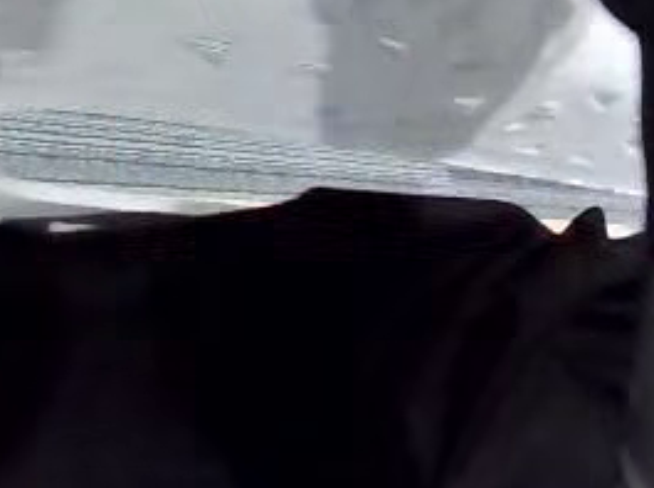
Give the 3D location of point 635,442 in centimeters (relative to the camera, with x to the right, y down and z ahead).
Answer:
(3.2, 2.2, 7.7)

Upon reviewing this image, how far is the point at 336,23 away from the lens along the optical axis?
3.77 inches

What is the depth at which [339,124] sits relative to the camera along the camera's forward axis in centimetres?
13.0

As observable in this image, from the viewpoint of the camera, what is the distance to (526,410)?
0.14m

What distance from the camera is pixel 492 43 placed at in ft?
0.43

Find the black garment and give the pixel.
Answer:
[169, 467]

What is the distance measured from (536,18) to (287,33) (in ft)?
0.16

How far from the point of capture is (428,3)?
91 mm

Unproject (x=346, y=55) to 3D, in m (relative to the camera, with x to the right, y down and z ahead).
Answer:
(0.003, -0.031, 0.123)

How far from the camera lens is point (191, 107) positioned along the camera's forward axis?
114 mm

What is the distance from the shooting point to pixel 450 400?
0.14 metres

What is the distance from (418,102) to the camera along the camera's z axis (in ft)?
0.45
